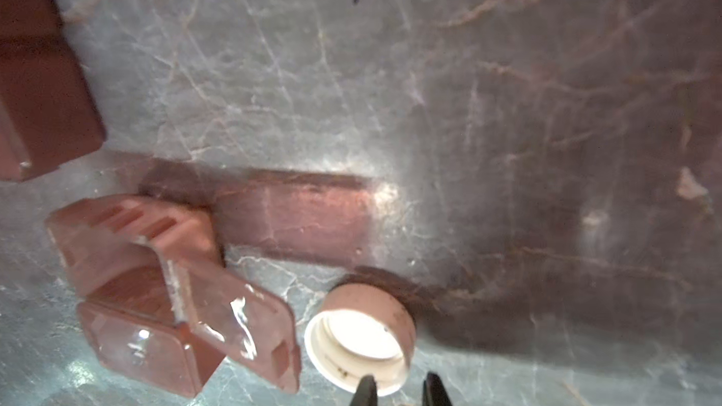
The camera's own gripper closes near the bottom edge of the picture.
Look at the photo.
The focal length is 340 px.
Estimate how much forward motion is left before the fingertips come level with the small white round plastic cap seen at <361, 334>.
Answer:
0.016 meters
